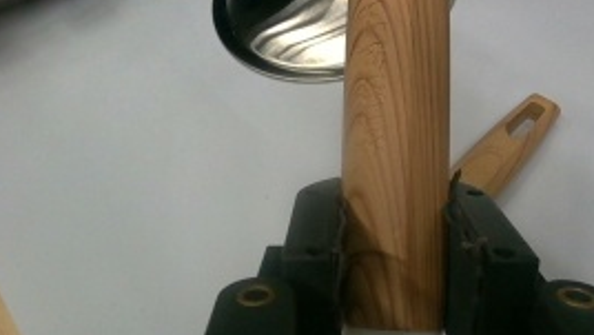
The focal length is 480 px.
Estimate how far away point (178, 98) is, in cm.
27.1
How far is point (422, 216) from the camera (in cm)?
9.5
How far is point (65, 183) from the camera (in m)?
0.261
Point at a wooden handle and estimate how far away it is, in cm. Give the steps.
Location: (397, 134)
Edge pixels: (344, 134), (448, 135)
Size in pixels = √((448 − 344)² + (135 − 134)²) = 104 px
Actual size ≈ 2.2 cm
Depth = focal length × actual size ÷ size in pixels = 480 × 2.2 ÷ 104 = 10.2 cm
